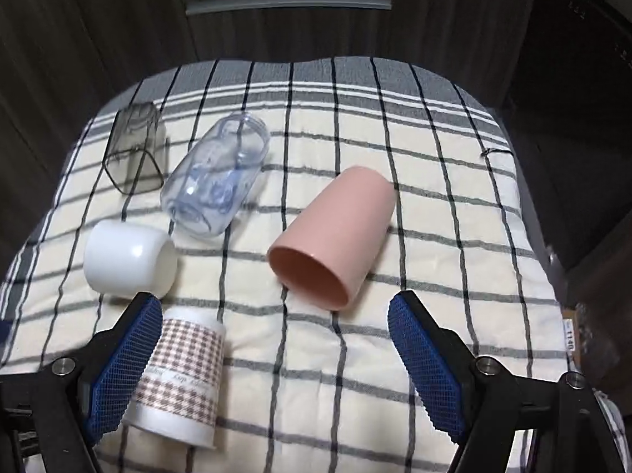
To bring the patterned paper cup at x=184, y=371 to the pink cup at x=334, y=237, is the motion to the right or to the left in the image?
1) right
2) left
1)
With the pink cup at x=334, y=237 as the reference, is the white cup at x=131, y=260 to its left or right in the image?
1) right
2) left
2)
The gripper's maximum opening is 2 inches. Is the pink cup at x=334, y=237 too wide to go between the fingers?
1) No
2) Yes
2)
